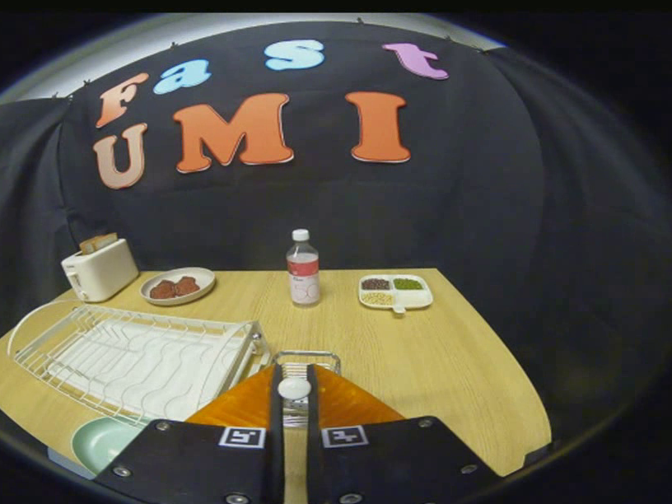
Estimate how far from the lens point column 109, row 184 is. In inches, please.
Maybe 28.1 in.

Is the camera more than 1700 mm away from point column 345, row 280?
No.

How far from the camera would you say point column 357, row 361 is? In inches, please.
I'd say 15.0 in.

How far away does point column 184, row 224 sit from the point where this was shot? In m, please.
It's roughly 0.780 m from the lens.

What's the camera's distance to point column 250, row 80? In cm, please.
I'd say 60.6 cm.

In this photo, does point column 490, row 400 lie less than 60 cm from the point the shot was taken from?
Yes.

